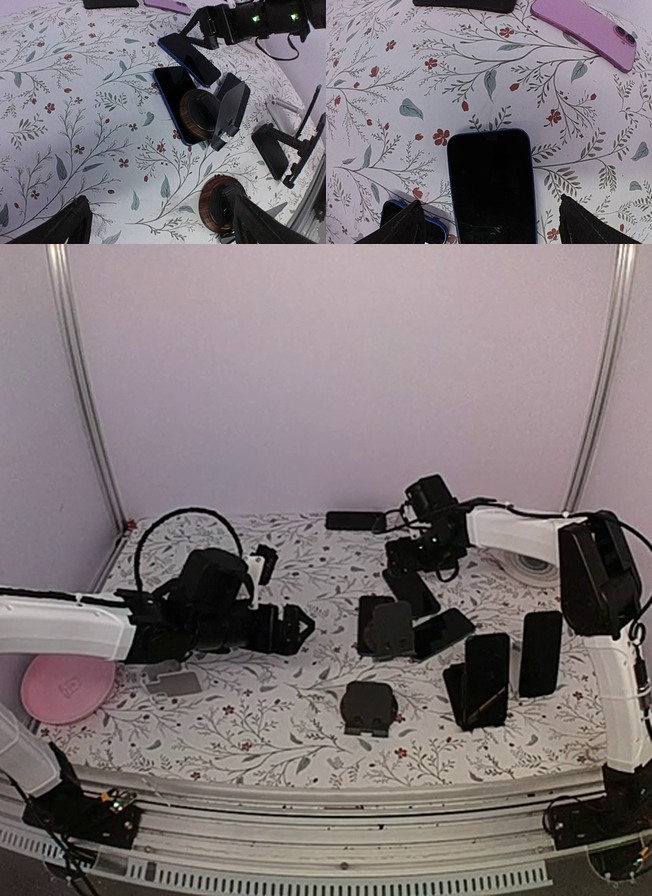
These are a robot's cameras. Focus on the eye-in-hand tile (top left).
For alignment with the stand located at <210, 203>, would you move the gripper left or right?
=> Right
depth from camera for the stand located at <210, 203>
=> 22.0cm
